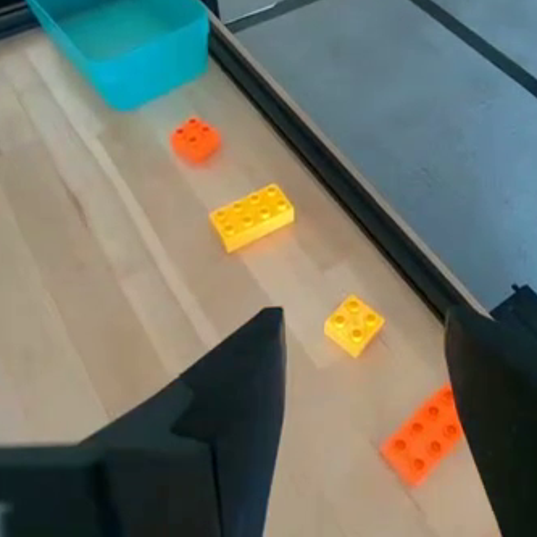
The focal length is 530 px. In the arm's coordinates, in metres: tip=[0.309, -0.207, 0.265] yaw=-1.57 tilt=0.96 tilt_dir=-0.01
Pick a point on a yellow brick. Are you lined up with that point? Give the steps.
Yellow brick: pixel (262, 213)
Where the gripper would land if it went straight down: (334, 520)
Offset right in the picture ~ -0.060 m
Offset up in the picture ~ 0.228 m
Picture right, in the arm's axes = (cos(yaw), sin(yaw)) = (cos(-1.57), sin(-1.57)) = (0.001, -1.000)
Picture up, in the arm's axes = (-sin(yaw), cos(yaw)) = (1.000, 0.001)
Move = offset right * picture right + offset up * picture up = -0.060 * (0.001, -1.000) + 0.228 * (1.000, 0.001) = (0.228, 0.060) m
Goal = tip + move = (0.309, -0.207) + (0.228, 0.060) = (0.537, -0.147) m
Distance to move = sqrt(0.228**2 + 0.060**2) = 0.236 m
Lined up (within 0.02 m)? 0.236 >= 0.02, so no
